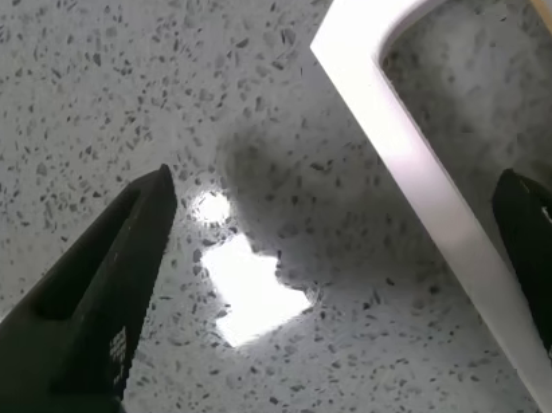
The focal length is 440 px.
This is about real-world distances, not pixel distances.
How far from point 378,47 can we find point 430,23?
0.043m

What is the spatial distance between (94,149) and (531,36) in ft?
0.498

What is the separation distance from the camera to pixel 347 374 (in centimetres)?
15.4

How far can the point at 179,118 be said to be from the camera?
156 mm

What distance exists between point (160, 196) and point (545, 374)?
0.115 m

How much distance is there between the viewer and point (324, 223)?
0.149m

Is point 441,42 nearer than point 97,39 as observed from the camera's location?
Yes

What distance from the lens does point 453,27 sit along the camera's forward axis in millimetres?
131

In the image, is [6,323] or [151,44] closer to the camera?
[6,323]

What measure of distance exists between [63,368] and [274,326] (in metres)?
0.096

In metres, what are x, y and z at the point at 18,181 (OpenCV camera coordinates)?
(-0.101, -0.010, 0.175)

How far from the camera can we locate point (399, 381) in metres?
0.150

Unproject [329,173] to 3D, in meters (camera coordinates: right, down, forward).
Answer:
(0.018, -0.011, 0.146)

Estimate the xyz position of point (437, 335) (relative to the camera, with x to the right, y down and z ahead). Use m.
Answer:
(0.055, 0.044, 0.145)

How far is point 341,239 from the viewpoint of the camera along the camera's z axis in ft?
0.485

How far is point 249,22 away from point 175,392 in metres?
0.140

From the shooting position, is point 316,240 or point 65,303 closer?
point 65,303

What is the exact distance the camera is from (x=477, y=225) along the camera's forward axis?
0.350ft

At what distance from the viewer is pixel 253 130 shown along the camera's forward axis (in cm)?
15.0

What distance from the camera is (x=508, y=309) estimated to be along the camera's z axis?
111 mm

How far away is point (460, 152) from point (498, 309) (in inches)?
1.98

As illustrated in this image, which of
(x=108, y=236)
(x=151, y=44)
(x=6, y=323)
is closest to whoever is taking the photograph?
(x=6, y=323)

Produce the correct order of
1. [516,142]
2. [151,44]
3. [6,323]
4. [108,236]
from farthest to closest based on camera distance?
[151,44] → [516,142] → [108,236] → [6,323]
